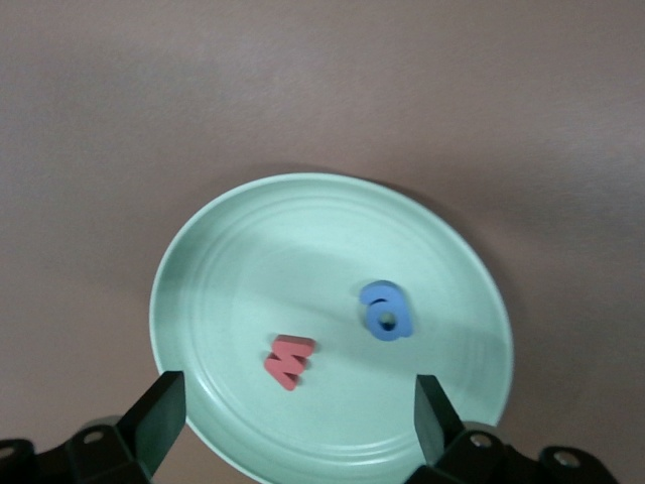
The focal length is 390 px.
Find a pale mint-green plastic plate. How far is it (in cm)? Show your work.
Position in the image: (276, 257)
Endpoints: (151, 328), (509, 328)
Span in the image = 509 − 151 = 358 px
Actual span ≈ 19.6 cm
Depth = focal length × actual span ÷ span in the image = 390 × 19.6 ÷ 358 = 21.4 cm
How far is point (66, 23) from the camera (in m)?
0.219
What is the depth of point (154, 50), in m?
0.213
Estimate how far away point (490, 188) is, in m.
0.197
